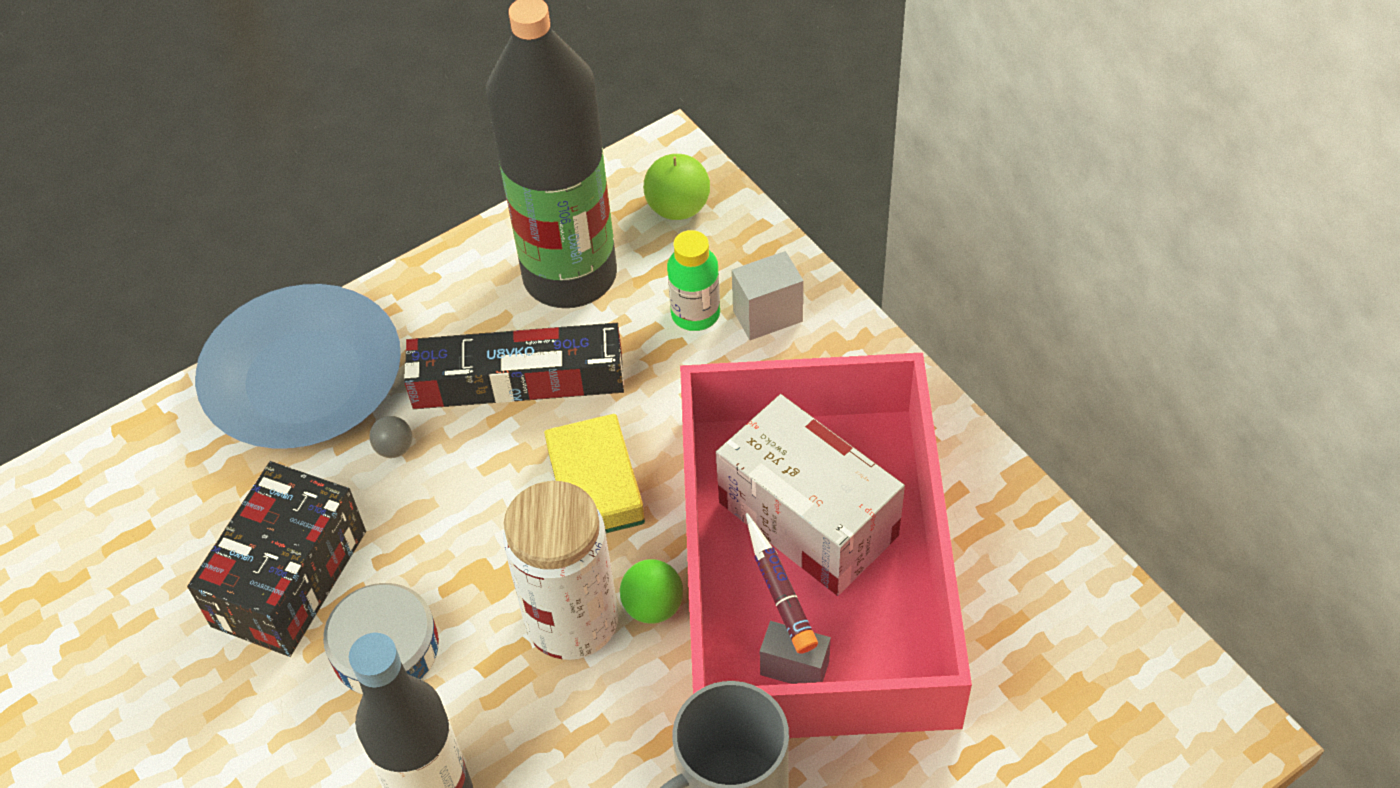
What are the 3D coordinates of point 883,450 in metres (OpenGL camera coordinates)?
(0.154, -0.047, -1.407)

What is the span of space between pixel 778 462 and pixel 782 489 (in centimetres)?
2.5

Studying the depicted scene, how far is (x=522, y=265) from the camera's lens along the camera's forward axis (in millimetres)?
1498

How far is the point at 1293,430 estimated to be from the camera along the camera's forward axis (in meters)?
1.583

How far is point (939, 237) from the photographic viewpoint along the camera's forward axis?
77.72 inches

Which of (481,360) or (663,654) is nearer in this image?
(663,654)

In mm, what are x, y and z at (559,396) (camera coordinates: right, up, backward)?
(-122, -2, -1453)

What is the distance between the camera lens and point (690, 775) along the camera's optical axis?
3.707ft

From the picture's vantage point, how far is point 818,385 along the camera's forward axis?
1.394 m

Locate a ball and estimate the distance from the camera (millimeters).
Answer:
(390, 437), 1399 millimeters

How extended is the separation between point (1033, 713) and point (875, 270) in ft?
4.157

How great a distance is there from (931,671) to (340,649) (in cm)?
45.3

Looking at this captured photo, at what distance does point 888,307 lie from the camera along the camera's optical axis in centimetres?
218.2

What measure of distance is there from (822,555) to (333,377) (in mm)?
473

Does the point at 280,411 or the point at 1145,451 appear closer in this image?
the point at 280,411

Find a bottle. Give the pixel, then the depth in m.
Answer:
[552, 162], 1.362 m

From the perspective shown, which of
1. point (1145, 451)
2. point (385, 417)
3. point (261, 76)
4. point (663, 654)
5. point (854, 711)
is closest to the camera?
point (854, 711)

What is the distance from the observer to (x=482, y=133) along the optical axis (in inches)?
104.59

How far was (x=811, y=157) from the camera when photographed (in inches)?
102.31
